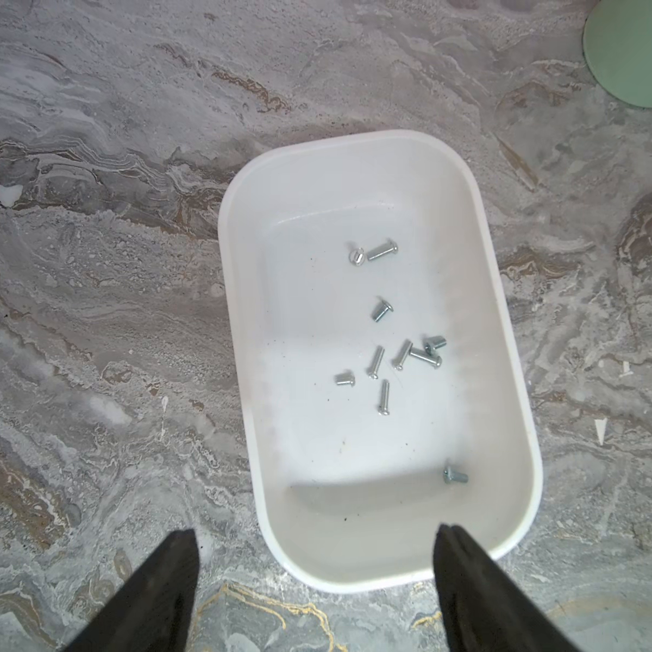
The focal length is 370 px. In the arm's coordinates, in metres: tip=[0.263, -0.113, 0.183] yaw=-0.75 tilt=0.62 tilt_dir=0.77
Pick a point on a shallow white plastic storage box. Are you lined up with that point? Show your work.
Shallow white plastic storage box: at (355, 499)
Going straight down, the gripper lands at: (307, 447)
Error right in the image ≈ 0.034 m
Error up in the image ≈ -0.033 m
Image right, in the arm's axes = (cos(yaw), sin(yaw)) = (cos(-0.75), sin(-0.75)) = (0.732, -0.682)
Image up, in the arm's axes = (-sin(yaw), cos(yaw)) = (0.682, 0.732)
Move = error right * image right + error up * image up = 0.034 * (0.732, -0.682) + (-0.033) * (0.682, 0.732) = (0.002, -0.047) m
Goal = tip + move = (0.263, -0.113) + (0.002, -0.047) = (0.265, -0.160) m
Distance to move = sqrt(0.002^2 + (-0.047)^2) = 0.047 m
Lined up (within 0.02 m)? 0.047 >= 0.02, so no
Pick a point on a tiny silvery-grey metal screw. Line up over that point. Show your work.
Tiny silvery-grey metal screw: at (406, 347)
Going straight down, the gripper lands at: (307, 447)
Error right in the image ≈ 0.072 m
Error up in the image ≈ 0.066 m
Image right, in the arm's axes = (cos(yaw), sin(yaw)) = (cos(-0.75), sin(-0.75)) = (0.732, -0.682)
Image up, in the arm's axes = (-sin(yaw), cos(yaw)) = (0.682, 0.732)
Move = error right * image right + error up * image up = 0.072 * (0.732, -0.682) + 0.066 * (0.682, 0.732) = (0.098, -0.001) m
Goal = tip + move = (0.263, -0.113) + (0.098, -0.001) = (0.361, -0.114) m
Distance to move = sqrt(0.098^2 + (-0.001)^2) = 0.098 m
Lined up to begin with (within 0.02 m)? 0.098 >= 0.02, so no
